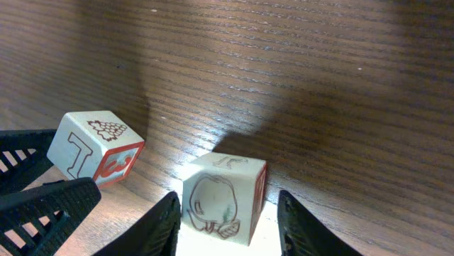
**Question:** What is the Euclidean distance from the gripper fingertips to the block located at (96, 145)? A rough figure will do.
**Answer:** Roughly 7cm.

